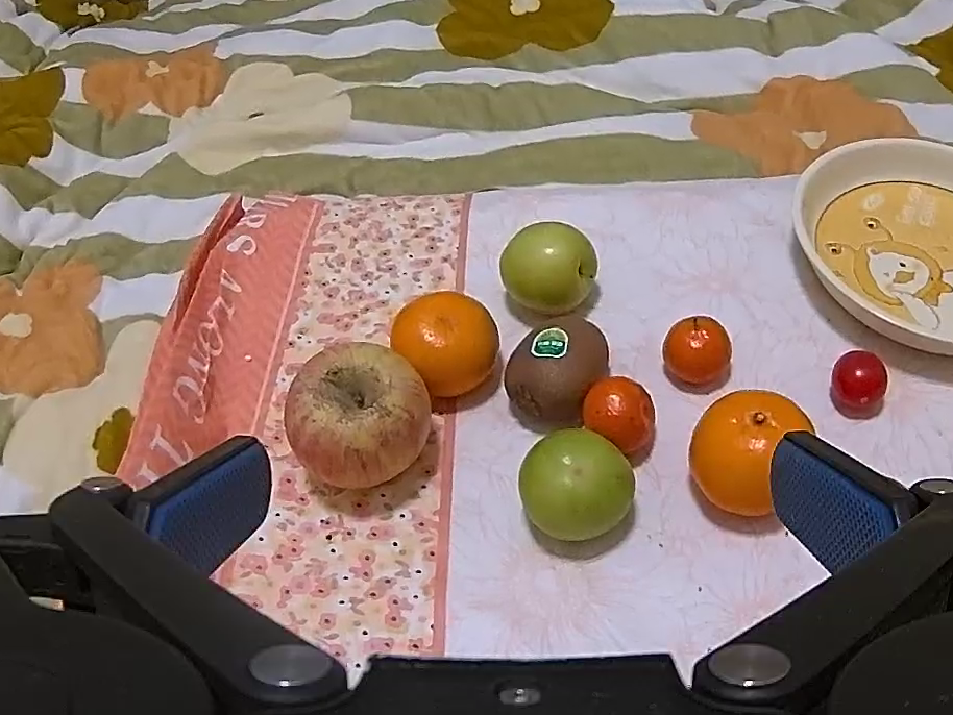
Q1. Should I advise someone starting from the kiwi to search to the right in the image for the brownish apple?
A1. no

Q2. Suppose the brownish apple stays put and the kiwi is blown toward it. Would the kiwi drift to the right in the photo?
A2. no

